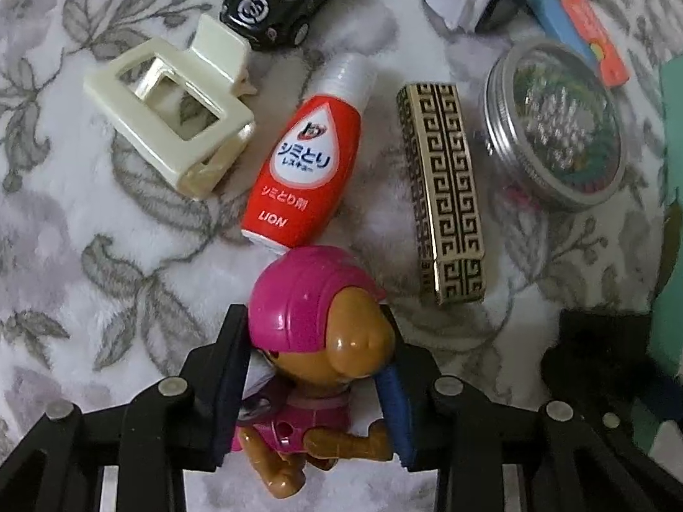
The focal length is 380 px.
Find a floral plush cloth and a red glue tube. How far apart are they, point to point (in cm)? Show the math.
Floral plush cloth: pixel (2, 261), depth ≈ 12.1 cm
Red glue tube: pixel (301, 180), depth ≈ 11.5 cm
Offset in the image plane ≈ 12.8 cm
Depth offset = 12.1 − 11.5 = 0.6 cm
Total distance = √(offset in the image plane² + depth offset²) = √(12.8² + 0.6²) = 12.8 cm
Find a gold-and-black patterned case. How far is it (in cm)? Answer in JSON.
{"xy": [439, 165], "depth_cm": 12.4}
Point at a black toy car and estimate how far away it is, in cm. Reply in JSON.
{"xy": [270, 6], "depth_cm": 12.7}
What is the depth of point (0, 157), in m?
0.126
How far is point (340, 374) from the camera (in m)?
0.090
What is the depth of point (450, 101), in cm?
12.9
